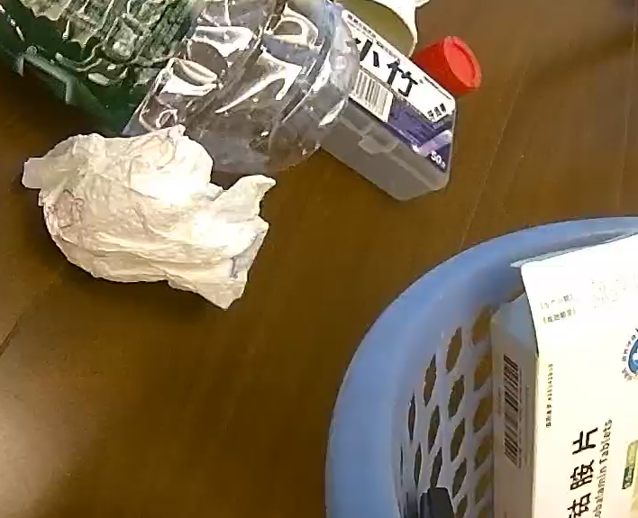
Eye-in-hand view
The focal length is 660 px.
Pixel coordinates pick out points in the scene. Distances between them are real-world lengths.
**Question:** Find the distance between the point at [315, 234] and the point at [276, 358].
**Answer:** 0.056 m

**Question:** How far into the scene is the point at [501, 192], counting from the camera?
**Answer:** 0.362 m

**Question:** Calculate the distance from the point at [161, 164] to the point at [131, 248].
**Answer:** 0.024 m

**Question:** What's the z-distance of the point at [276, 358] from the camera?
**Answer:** 0.227 m

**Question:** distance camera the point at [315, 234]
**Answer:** 0.259 m

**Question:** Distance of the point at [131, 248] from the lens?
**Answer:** 0.177 m

